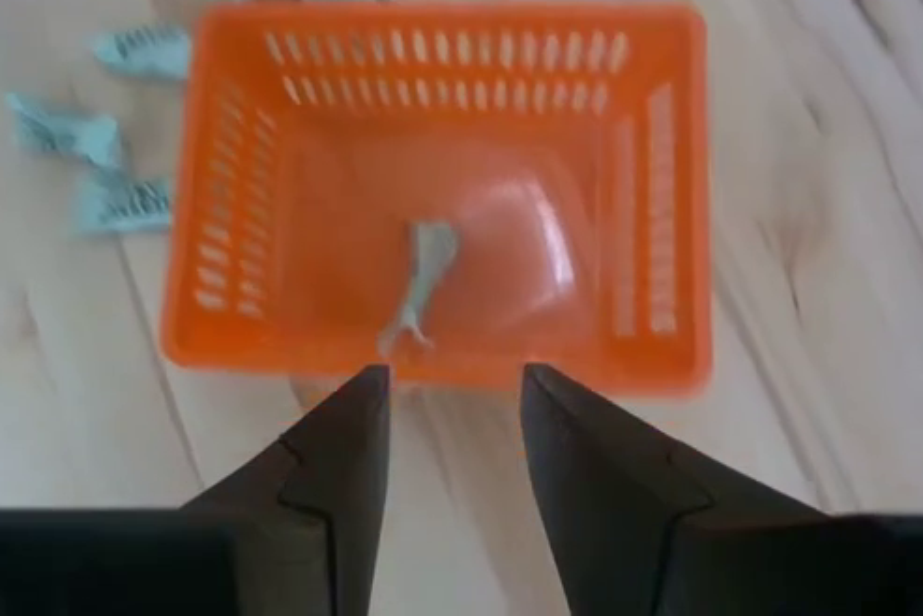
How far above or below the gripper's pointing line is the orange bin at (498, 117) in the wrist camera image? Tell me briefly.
Approximately 0.034 m up.
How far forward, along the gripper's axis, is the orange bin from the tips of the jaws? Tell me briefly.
Still 0.141 m.
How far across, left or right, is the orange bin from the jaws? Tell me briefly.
From here, 0.027 m right.
